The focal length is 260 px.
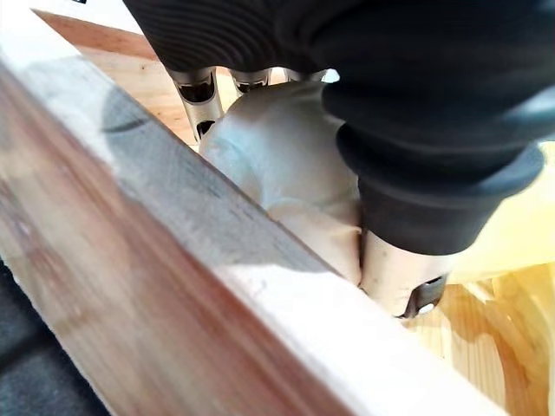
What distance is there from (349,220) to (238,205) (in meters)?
0.029

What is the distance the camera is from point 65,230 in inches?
2.93

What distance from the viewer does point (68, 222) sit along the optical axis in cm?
7.2

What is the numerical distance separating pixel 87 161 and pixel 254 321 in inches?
2.03

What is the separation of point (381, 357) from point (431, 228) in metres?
0.033

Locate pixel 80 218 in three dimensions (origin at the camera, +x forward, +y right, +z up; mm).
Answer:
(68, -53, -1)

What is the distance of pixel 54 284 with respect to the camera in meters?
0.094

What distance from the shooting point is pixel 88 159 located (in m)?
0.059

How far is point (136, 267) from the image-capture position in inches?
2.42

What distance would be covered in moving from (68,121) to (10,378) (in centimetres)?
9.9

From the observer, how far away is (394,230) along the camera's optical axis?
6.5cm

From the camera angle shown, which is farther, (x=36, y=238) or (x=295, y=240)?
(x=36, y=238)

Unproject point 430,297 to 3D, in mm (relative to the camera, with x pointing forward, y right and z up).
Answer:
(77, 42, -24)

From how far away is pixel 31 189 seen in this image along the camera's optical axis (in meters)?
0.078

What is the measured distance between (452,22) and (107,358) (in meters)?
0.125

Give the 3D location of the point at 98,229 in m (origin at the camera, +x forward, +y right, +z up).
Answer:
(0.065, -0.046, -0.003)

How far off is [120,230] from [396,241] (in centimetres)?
6.6

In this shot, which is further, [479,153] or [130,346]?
[130,346]

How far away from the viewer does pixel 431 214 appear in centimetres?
6.2

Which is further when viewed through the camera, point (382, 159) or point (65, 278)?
point (65, 278)

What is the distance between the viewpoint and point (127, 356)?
0.261ft
